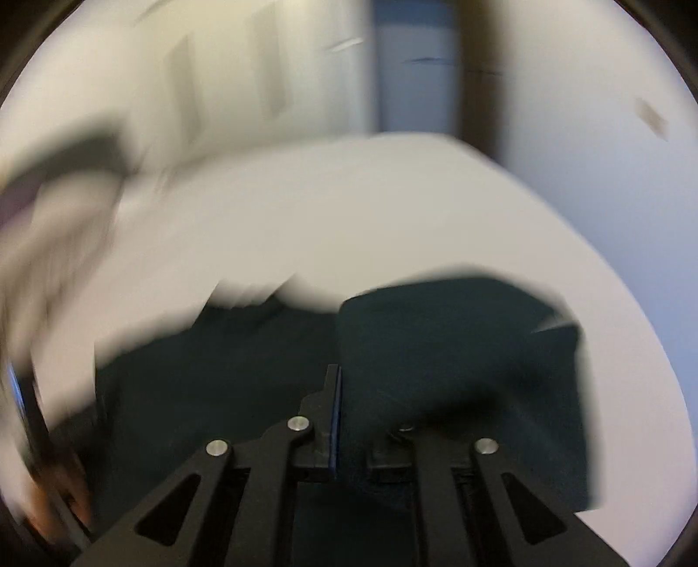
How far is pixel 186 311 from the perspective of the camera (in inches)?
12.87

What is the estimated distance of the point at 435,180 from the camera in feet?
1.713

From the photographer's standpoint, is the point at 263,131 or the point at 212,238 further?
the point at 263,131

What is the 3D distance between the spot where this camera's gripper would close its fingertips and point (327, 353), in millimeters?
115

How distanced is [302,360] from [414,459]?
0.604 feet

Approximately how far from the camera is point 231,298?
0.329 m

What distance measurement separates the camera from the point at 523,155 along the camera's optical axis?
3.905ft

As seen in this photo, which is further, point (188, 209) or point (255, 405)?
point (188, 209)

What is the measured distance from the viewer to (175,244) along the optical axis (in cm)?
50.9

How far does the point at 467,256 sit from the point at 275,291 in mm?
242

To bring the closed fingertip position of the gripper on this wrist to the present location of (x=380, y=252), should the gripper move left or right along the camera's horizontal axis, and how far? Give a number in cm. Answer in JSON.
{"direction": "right", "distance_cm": 3.8}

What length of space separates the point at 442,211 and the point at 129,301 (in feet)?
1.920

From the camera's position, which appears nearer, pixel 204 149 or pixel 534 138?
pixel 534 138

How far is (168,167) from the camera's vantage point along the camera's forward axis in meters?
1.582

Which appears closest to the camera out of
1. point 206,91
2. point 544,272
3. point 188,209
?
point 544,272

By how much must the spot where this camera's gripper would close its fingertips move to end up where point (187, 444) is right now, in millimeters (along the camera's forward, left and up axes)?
(59, 151, -93)

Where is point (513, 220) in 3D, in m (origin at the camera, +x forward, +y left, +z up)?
(0.364, -0.263, 0.132)

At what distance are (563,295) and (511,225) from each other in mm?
162

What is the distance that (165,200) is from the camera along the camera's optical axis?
90.9cm

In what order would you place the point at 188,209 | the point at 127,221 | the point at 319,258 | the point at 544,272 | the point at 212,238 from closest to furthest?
the point at 544,272
the point at 319,258
the point at 212,238
the point at 188,209
the point at 127,221

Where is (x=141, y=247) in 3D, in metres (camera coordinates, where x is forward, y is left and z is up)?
(0.561, 0.571, 0.150)

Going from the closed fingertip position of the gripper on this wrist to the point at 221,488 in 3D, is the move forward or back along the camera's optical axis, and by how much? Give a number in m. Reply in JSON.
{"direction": "back", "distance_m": 0.076}

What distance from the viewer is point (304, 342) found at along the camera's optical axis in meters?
0.256

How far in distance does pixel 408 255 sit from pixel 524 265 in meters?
0.152

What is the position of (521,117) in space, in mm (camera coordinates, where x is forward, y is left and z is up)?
(1066, -1011, 1098)

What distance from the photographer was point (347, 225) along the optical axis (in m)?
0.420

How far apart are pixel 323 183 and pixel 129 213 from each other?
3.765ft
